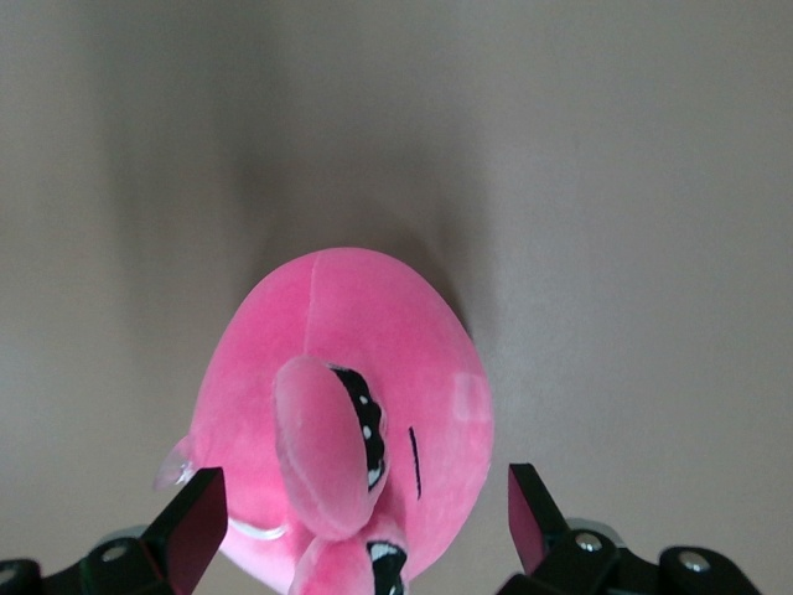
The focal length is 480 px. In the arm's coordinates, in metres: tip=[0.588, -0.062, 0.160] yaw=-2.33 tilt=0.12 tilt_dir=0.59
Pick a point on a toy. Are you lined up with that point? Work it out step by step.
Toy: pixel (341, 409)
Going straight down, the gripper lands at: (367, 474)
Offset right in the picture ~ -0.009 m
Offset up in the picture ~ 0.022 m
Picture right, in the arm's axes = (cos(yaw), sin(yaw)) = (cos(-2.33), sin(-2.33)) = (-0.688, -0.725)
Picture up, in the arm's axes = (-sin(yaw), cos(yaw)) = (0.725, -0.688)
Move = offset right * picture right + offset up * picture up = -0.009 * (-0.688, -0.725) + 0.022 * (0.725, -0.688) = (0.022, -0.009) m
New position = tip + move = (0.588, -0.062) + (0.022, -0.009) = (0.610, -0.071) m
Distance to move = sqrt(0.022**2 + (-0.009)**2) = 0.024 m
Lined up (within 0.02 m)? 0.024 >= 0.02, so no
